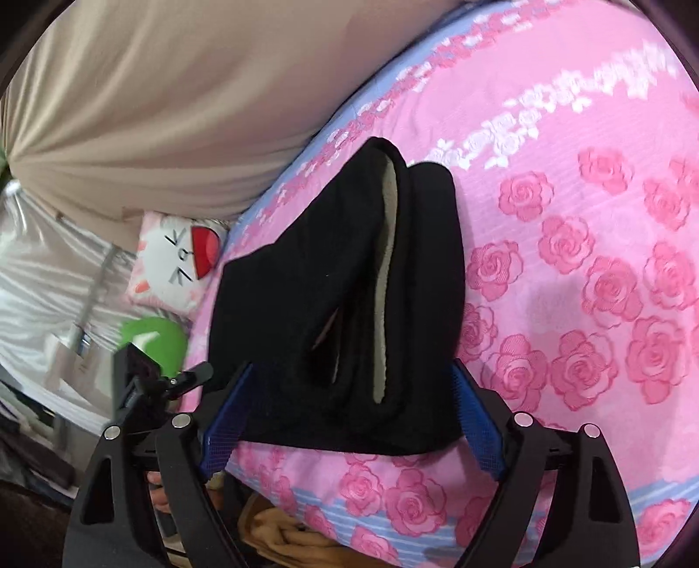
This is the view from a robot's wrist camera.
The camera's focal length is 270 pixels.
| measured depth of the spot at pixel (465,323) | 0.119m |
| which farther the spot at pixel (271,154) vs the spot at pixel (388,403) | The spot at pixel (271,154) |
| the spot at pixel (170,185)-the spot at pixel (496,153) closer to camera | The spot at pixel (496,153) |
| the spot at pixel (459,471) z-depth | 0.088m |
